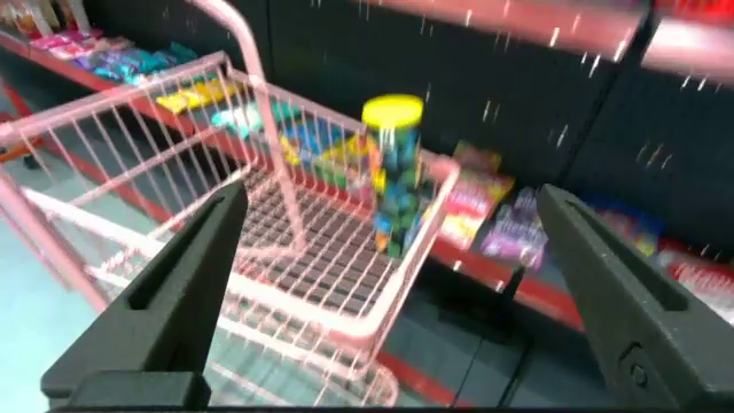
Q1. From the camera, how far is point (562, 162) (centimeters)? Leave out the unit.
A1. 80.7

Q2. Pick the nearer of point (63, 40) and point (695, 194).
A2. point (695, 194)

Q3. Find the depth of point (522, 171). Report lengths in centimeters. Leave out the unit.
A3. 86.1

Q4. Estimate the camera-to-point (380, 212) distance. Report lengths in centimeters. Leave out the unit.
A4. 48.0

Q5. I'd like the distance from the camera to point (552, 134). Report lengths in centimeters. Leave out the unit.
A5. 78.9

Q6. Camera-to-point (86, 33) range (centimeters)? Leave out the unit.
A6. 133.9

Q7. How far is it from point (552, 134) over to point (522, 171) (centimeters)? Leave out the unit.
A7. 10.6

